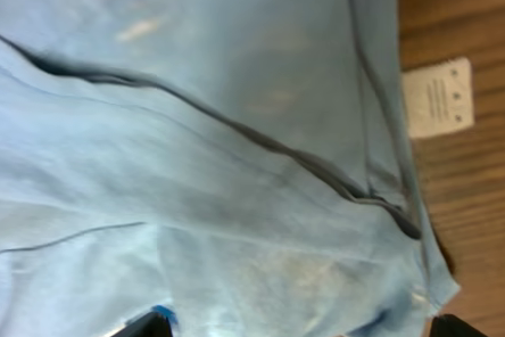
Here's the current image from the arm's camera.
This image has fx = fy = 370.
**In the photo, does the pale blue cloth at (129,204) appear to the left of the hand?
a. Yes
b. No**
a.

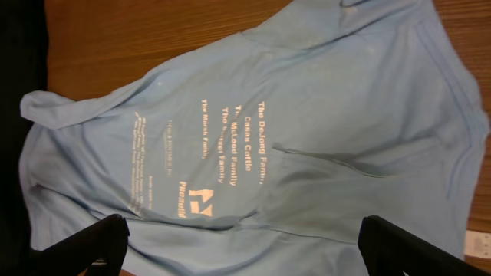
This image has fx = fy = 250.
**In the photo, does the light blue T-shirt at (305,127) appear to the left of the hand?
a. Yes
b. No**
b.

